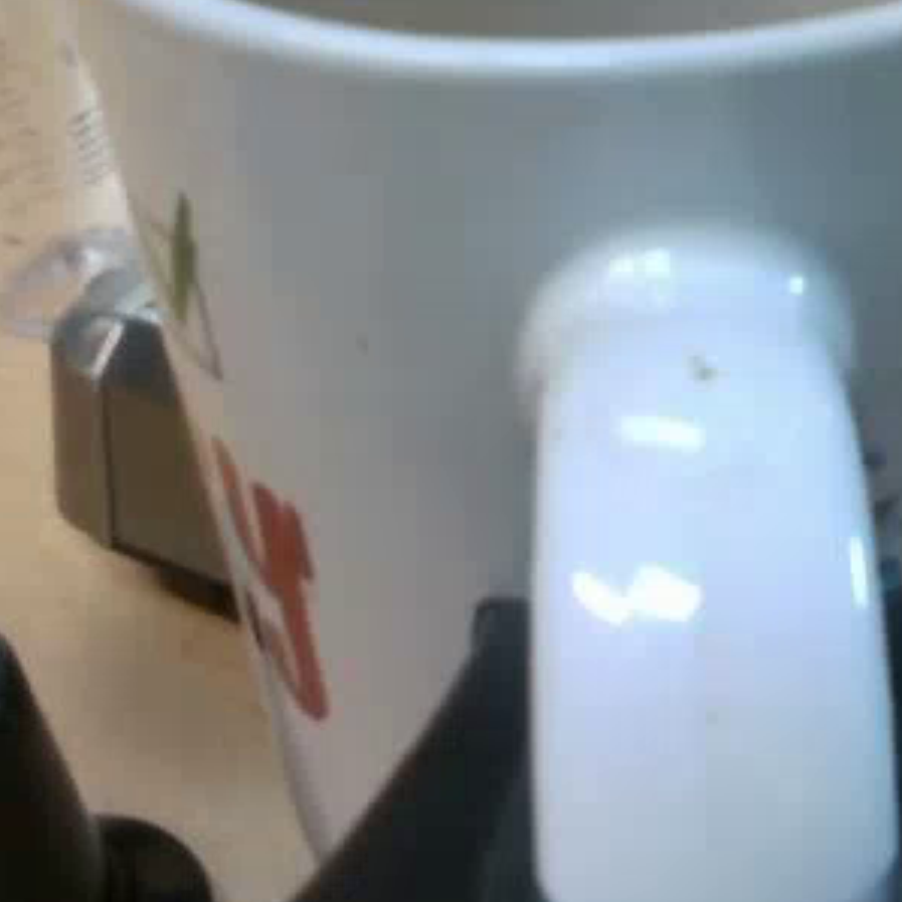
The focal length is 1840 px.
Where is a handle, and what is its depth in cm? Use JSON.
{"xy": [713, 797], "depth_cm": 8.2}
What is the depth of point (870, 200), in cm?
11.5
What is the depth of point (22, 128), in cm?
40.0
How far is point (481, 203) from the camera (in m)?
0.111
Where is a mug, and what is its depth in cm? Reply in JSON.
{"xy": [526, 7], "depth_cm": 18.1}
